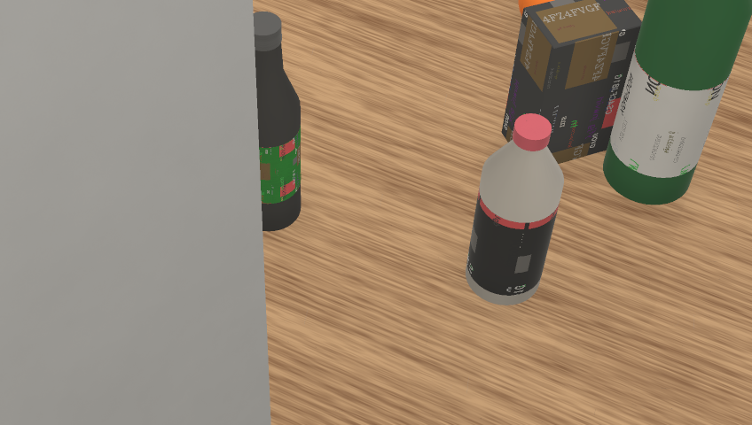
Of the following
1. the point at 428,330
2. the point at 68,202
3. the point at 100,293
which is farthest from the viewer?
the point at 428,330

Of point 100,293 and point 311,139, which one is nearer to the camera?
point 100,293

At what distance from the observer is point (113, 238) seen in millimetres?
635

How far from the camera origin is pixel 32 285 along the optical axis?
23.90 inches

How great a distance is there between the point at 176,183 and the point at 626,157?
2.010ft

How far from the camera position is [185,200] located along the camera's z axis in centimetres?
66.5

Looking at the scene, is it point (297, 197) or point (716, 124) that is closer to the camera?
point (297, 197)

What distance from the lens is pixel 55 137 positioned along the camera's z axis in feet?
1.83

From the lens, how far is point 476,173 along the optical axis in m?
1.20

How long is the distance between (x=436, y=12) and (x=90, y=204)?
81.0cm

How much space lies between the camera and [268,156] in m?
1.06

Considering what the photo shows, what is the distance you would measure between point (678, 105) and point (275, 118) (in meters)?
0.36

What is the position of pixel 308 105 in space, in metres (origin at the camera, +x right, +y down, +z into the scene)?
(-0.070, -0.111, 1.249)

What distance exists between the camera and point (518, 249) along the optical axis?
3.382 ft

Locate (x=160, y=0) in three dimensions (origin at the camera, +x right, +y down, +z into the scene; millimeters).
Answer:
(-99, -98, 556)

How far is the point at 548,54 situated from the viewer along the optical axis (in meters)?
1.09

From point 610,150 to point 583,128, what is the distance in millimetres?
34
